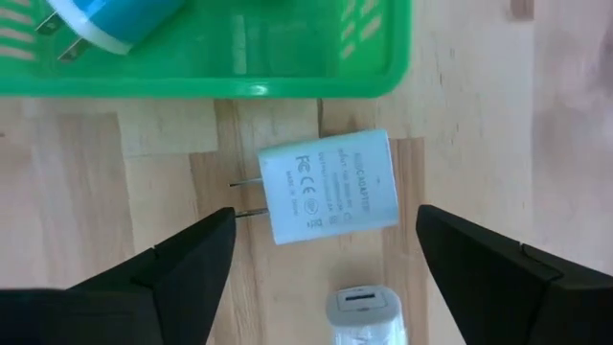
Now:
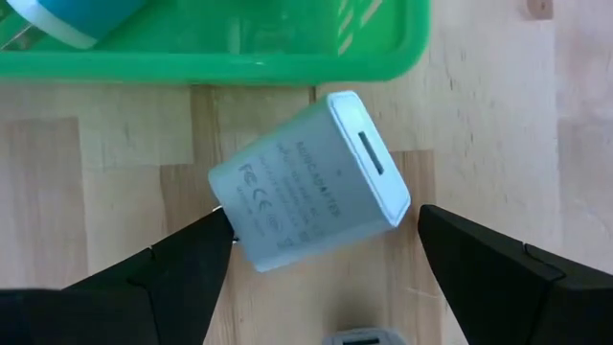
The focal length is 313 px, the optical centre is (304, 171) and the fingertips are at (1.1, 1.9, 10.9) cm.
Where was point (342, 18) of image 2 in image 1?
[345, 25]
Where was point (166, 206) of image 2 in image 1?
[196, 188]
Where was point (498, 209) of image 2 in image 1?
[479, 188]
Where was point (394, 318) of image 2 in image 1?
[388, 278]
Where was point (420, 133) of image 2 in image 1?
[413, 123]
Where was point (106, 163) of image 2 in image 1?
[144, 151]
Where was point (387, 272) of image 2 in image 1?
[383, 240]
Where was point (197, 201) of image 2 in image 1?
[223, 183]
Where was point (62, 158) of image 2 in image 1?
[106, 147]
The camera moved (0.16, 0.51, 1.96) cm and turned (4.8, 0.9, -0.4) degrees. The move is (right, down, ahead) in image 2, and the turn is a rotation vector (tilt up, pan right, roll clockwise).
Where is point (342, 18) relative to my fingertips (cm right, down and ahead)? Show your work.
In image 1: (345, 25)
Lens distortion: small
Without the rotation = (345, 25) rotated by (-4.8, -0.9, 0.4) degrees = (340, 56)
Parallax in y = 56 − 18 = 38 px
Pixels from centre = 56 − 171 = -115 px
Depth = (focal length × move down − pixels from centre × move ahead) ÷ parallax = (313 × 0.51 − (-115) × 1.96) ÷ 38 = (159.63 − (-225.4)) ÷ 38 = 385.03 ÷ 38 = 10.1 cm
Right of the camera = (x − centre x) × depth ÷ focal length = (342 − 304) × 10.1 ÷ 313 = 1.2 cm
Down from the camera = (y − centre y) × depth ÷ focal length = (18 − 171) × 10.1 ÷ 313 = -4.9 cm
Offset = (right, down, depth) − fingertips = (1.2, -4.9, 10.1) − (1.1, 1.9, 10.9) = (0.1, -6.8, -0.8) cm
Between the fingers? no
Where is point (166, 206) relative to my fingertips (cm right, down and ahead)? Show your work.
In image 1: (196, 188)
Lens distortion: small
Without the rotation = (196, 188) rotated by (-4.8, -0.9, 0.4) degrees = (189, 214)
Parallax in x = 189 − 166 = 23 px
Pixels from centre = 189 − 304 = -115 px
Depth = (focal length × move right − pixels from centre × move ahead) ÷ parallax = (313 × 0.16 − (-115) × 1.96) ÷ 23 = (50.08 − (-225.4)) ÷ 23 = 275.48 ÷ 23 = 12.0 cm
Right of the camera = (x − centre x) × depth ÷ focal length = (166 − 304) × 12.0 ÷ 313 = -5.3 cm
Down from the camera = (y − centre y) × depth ÷ focal length = (206 − 171) × 12.0 ÷ 313 = 1.3 cm
Offset = (right, down, depth) − fingertips = (-5.3, 1.3, 12.0) − (1.1, 1.9, 10.9) = (-6.4, -0.6, 1.1) cm
Between the fingers? no
